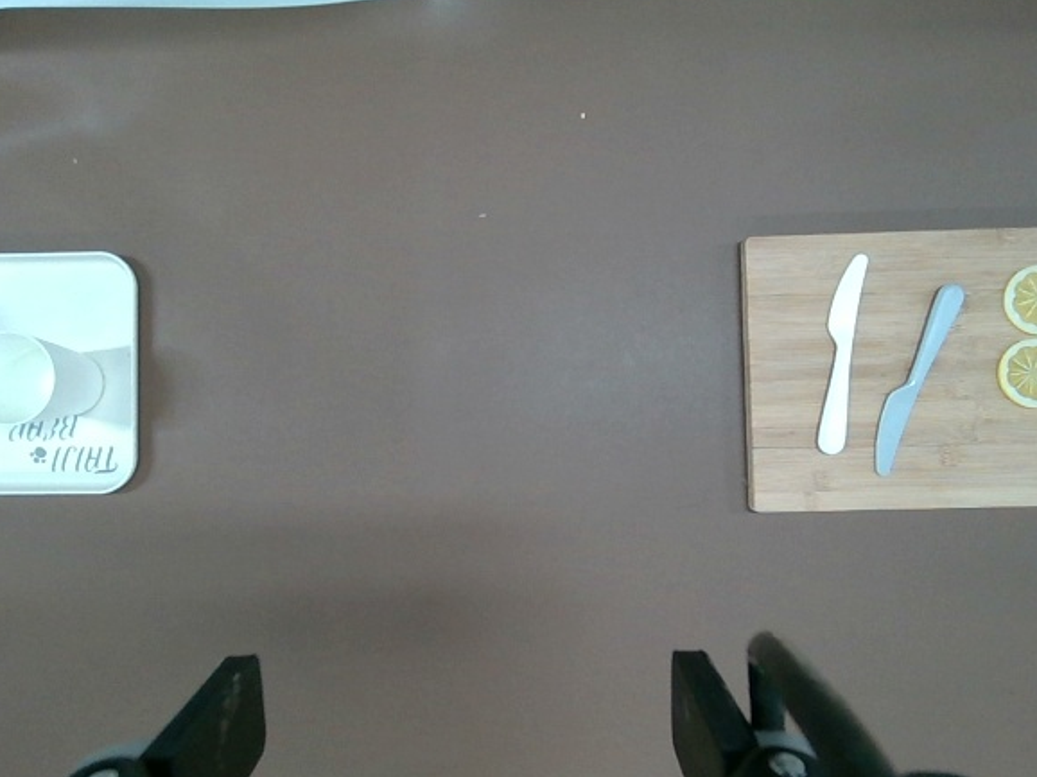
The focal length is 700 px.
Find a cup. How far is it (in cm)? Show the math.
Location: (9, 377)
Edge pixels: (32, 338), (32, 419)
Span in pixels = 419 - 338 = 81 px
Physical span ≈ 6.7 cm
Depth = focal length × physical span / span in pixels = 700 × 6.7 / 81 = 57.9 cm
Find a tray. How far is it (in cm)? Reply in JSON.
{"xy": [24, 280], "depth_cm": 63.6}
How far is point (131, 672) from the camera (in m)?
0.630
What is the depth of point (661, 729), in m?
0.608
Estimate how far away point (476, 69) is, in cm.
62.4
